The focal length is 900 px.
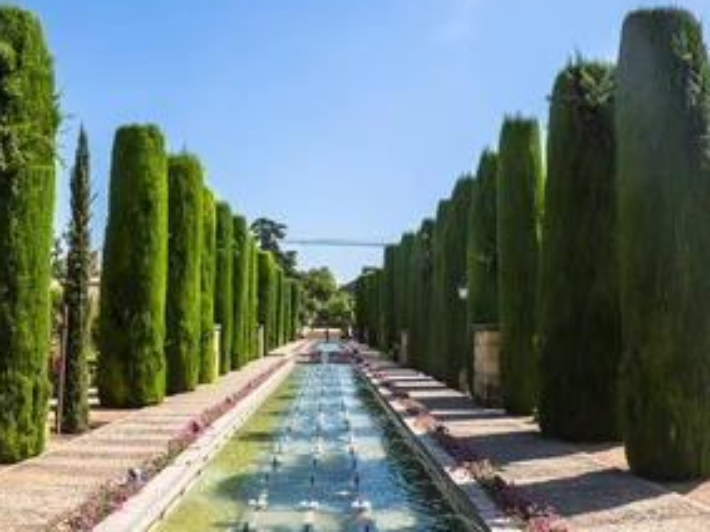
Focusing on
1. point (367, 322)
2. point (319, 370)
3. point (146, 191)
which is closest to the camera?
point (146, 191)

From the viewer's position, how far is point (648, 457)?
10970 millimetres

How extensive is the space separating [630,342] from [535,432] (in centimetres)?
454

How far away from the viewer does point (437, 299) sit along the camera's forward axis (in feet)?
90.6

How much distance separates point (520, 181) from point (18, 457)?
10.9 m

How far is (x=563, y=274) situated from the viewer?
1459 cm

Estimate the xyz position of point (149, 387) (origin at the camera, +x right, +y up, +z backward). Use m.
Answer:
(-4.67, -2.77, -20.70)

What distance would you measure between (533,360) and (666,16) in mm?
8220

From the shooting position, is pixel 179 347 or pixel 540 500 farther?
pixel 179 347

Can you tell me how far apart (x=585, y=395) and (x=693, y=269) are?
374 centimetres

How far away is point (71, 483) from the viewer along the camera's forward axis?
10.8 meters

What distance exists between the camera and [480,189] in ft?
72.7

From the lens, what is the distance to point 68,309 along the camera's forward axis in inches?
649

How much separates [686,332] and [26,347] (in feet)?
28.5

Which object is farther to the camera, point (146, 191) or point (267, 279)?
point (267, 279)

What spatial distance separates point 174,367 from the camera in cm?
2424

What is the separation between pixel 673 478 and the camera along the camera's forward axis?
10900 millimetres

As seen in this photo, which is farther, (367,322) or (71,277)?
(367,322)

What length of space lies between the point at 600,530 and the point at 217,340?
2371cm

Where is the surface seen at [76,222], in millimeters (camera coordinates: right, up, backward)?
(-5057, 796, -16598)

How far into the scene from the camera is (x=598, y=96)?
1452 cm

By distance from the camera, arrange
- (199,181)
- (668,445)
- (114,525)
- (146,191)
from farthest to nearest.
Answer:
(199,181)
(146,191)
(668,445)
(114,525)

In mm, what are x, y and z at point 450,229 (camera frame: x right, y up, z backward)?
(2765, 1046, -26016)
